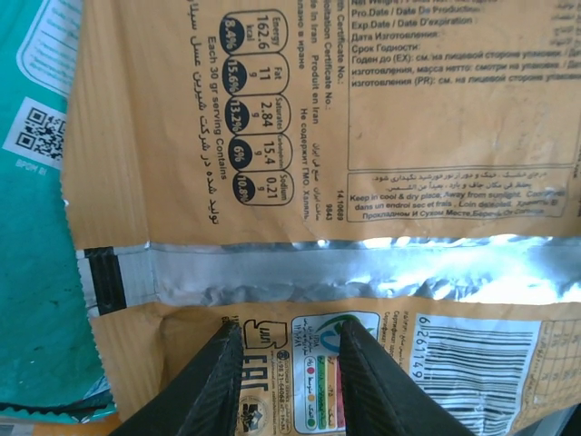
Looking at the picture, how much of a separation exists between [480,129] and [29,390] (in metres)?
0.121

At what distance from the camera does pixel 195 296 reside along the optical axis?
8.6cm

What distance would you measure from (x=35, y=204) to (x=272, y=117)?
0.055 m

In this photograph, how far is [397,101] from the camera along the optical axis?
0.073 meters

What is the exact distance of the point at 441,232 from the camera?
84mm

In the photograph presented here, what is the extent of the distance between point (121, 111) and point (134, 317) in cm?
4.7

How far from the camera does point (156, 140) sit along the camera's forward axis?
0.075 meters

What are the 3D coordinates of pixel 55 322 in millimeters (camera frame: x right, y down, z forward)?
(-55, 25, 83)

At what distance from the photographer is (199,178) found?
77mm

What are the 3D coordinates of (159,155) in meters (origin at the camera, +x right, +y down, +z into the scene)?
(-0.027, -0.013, 0.076)

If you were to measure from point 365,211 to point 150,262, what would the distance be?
51 mm

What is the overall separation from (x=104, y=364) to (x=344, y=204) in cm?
6.9

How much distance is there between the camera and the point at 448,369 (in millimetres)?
96

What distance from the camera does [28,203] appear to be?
0.076 meters

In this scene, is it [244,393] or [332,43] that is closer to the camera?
[332,43]

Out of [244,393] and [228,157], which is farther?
[244,393]

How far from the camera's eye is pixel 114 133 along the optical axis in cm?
7.4

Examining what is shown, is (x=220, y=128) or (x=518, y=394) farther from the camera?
(x=518, y=394)

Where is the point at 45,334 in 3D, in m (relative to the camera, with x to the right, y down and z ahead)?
(-0.057, 0.028, 0.083)

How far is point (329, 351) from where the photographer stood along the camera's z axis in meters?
0.094

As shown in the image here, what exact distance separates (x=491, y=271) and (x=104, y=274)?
0.092 m
